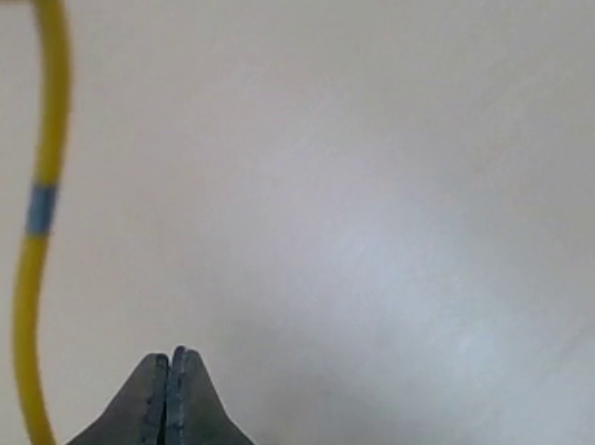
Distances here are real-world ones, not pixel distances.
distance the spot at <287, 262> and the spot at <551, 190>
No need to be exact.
0.06 meters

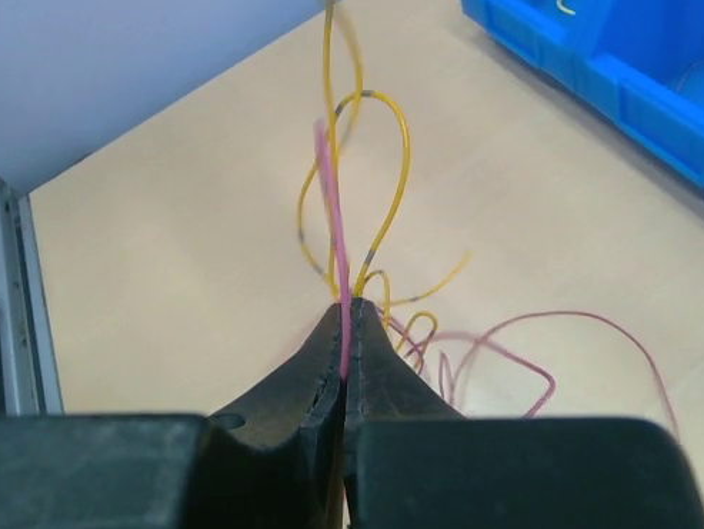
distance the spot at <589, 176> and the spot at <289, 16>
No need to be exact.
0.43 meters

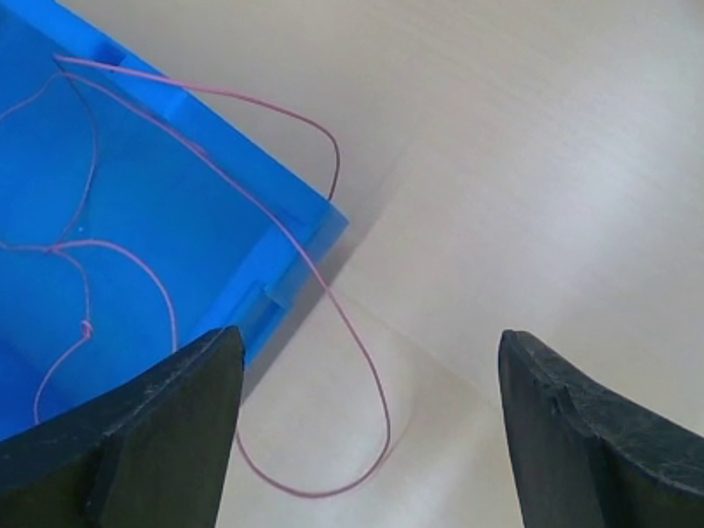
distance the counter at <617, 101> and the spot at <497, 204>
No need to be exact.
0.07 meters

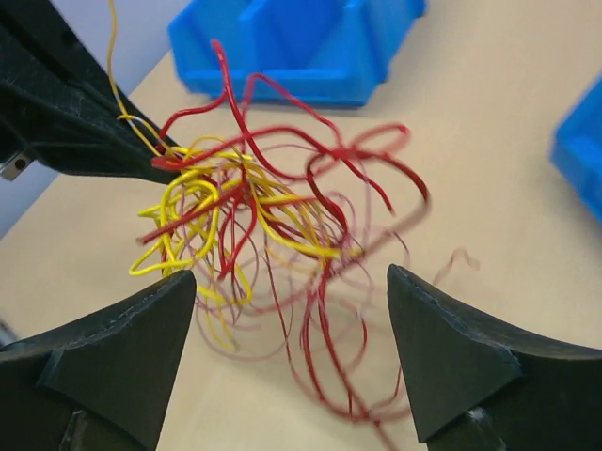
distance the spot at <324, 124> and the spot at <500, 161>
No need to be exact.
0.20 meters

